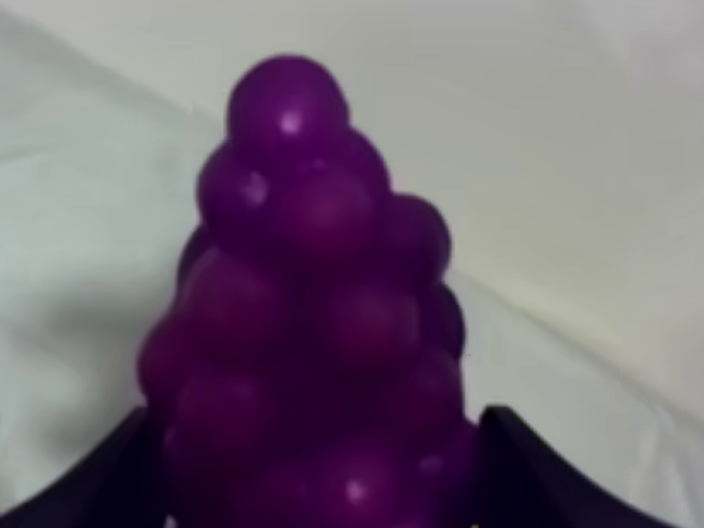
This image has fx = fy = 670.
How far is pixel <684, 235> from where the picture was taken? 15.6 inches
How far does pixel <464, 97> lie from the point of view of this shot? 15.4 inches
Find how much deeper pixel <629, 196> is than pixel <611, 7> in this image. 3.4 inches
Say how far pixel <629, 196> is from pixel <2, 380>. 16.3 inches
